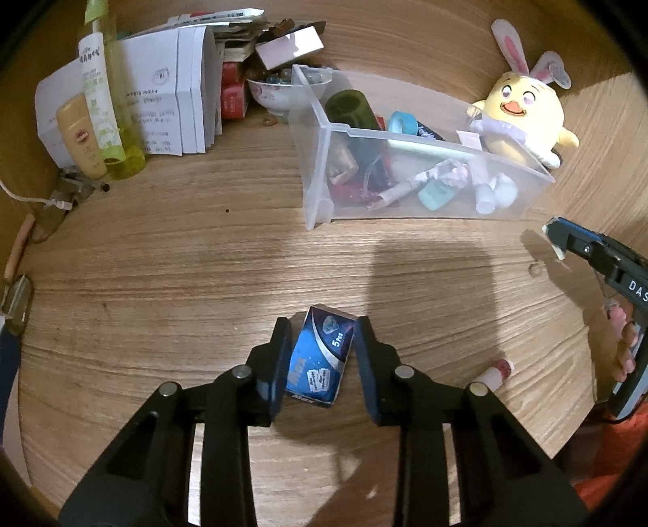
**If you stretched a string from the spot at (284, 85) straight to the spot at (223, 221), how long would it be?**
Roughly 6.7 inches.

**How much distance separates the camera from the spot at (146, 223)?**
Its depth is about 6.2 inches.

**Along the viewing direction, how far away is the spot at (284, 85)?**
The camera is 8.5 inches from the spot at (284, 85).

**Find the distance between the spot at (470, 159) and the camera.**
Approximately 5.5 inches.

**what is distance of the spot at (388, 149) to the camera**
Close to 5.0 inches.

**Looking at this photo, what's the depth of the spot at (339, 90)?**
Close to 8.8 inches.

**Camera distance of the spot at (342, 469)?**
Close to 3.6 inches.

